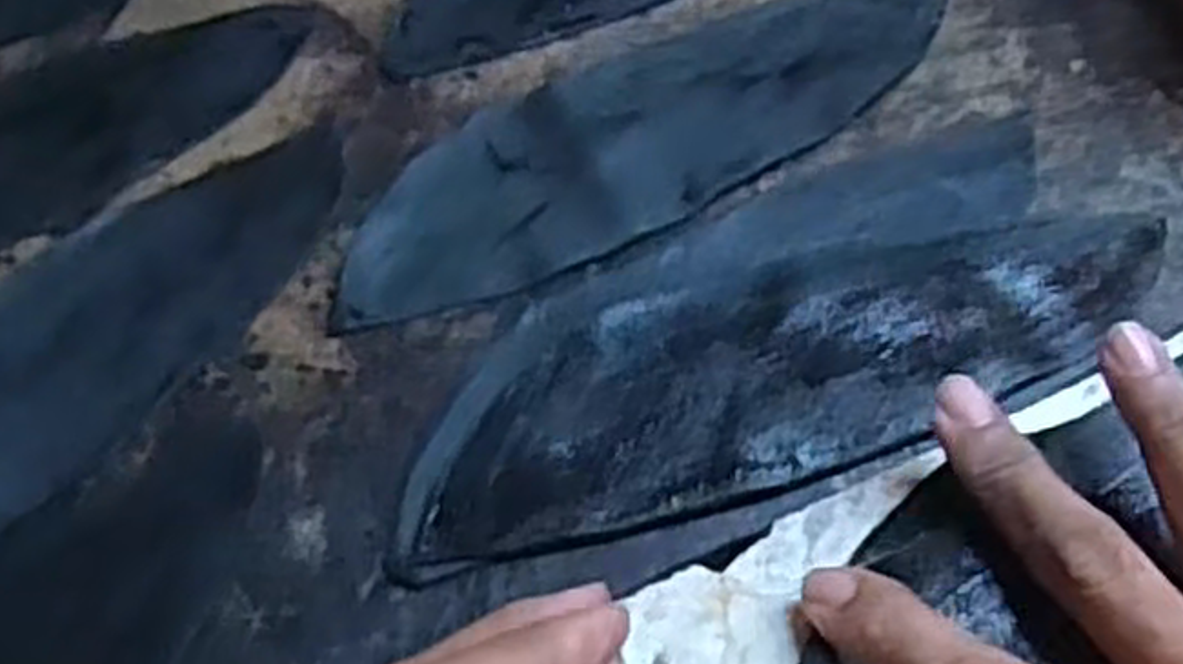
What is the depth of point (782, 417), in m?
0.367
